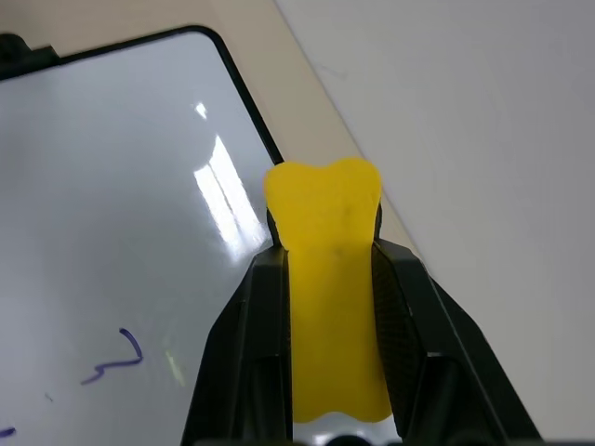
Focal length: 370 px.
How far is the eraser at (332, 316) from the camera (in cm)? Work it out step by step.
Actual size ≈ 6.3 cm
Edges: (321, 166), (340, 412)
Apparent size = √((340 − 321)² + (412 − 166)²) = 247 px
Depth = focal length × actual size ÷ apparent size = 370 × 6.3 ÷ 247 = 9.4 cm
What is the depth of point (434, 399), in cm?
6.3
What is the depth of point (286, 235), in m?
0.096
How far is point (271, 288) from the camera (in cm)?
7.1
